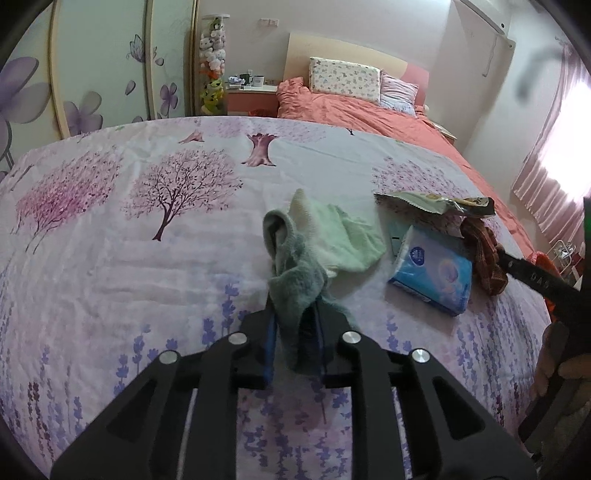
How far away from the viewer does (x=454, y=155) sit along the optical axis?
124.2cm

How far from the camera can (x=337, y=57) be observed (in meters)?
1.489

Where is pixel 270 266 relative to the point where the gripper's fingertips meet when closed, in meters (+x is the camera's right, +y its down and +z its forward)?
(-0.016, -0.017, 0.028)

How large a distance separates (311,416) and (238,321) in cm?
7.2

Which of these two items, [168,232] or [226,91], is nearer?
[168,232]

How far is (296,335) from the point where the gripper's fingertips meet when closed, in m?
0.033

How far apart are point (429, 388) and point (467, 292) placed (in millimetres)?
135

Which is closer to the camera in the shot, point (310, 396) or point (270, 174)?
point (310, 396)

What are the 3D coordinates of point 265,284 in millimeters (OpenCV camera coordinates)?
(-19, 28, 148)

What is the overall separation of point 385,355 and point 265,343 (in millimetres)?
42

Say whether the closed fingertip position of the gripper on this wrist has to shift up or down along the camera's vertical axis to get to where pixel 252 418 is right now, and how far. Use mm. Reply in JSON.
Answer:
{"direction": "down", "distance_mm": 59}

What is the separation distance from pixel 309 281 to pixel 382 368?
5.3 cm

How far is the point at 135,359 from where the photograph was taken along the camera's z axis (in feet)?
0.317

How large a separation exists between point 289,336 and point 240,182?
16.4 cm

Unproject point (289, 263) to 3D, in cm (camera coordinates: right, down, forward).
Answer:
(-0.3, 1.1, 11.2)

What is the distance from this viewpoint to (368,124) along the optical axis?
48.41 inches

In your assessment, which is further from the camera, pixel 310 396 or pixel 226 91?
pixel 226 91

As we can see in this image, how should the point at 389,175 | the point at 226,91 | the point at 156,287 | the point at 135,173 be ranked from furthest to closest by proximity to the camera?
the point at 226,91 → the point at 389,175 → the point at 135,173 → the point at 156,287

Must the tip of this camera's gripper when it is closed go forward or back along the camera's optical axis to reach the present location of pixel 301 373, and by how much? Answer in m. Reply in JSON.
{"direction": "back", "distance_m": 0.024}

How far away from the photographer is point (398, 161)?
12.48 inches

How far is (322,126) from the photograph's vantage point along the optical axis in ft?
1.176

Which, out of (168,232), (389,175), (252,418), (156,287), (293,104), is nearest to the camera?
(252,418)

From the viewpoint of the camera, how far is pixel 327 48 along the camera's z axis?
56.40 inches

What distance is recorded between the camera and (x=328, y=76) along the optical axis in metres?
1.498

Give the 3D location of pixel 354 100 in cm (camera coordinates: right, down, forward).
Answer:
(49.5, -115.5, 155.5)

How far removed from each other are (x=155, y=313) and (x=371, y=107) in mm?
1966

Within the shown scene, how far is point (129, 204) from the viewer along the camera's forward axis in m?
0.175
